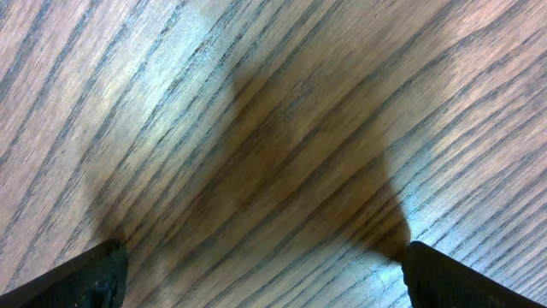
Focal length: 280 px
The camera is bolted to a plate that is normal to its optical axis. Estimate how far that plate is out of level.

16°

